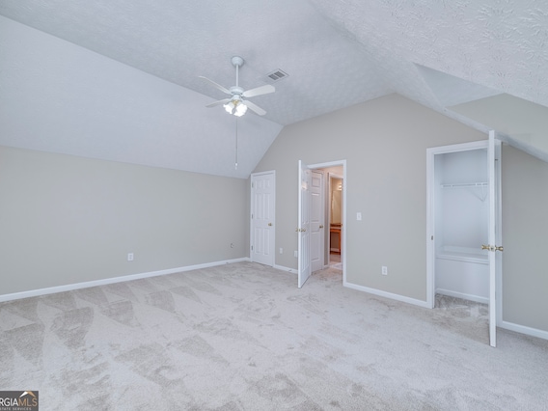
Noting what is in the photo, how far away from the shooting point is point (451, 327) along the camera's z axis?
104 inches

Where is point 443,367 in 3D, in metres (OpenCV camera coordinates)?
(1.45, 1.38, 1.98)

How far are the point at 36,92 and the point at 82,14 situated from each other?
1458 mm

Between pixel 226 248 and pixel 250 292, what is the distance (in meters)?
2.31

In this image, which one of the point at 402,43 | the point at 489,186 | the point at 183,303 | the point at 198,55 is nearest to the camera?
the point at 402,43

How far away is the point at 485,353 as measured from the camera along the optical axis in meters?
2.16

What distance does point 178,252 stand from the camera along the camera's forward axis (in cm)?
521

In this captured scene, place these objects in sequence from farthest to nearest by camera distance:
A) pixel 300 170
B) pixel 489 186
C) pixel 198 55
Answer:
pixel 300 170 → pixel 198 55 → pixel 489 186

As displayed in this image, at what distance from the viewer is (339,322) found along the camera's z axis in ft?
9.19

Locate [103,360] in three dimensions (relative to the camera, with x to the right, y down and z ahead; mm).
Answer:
(-1463, 1338, 2171)

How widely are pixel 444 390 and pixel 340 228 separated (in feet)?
17.9

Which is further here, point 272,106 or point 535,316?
point 272,106

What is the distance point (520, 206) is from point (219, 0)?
3764 millimetres

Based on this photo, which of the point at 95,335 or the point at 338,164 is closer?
the point at 95,335

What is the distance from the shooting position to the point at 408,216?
3.44 metres

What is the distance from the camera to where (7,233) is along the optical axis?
3.64 metres

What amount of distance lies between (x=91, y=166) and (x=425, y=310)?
567 centimetres

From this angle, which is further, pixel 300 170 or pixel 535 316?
pixel 300 170

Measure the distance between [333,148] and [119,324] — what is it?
4.05 m

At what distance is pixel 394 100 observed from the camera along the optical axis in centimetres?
359

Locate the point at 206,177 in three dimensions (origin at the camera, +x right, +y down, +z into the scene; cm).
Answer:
(-153, -66, 569)

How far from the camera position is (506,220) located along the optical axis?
2.68 meters

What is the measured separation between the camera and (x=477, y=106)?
2.43 m
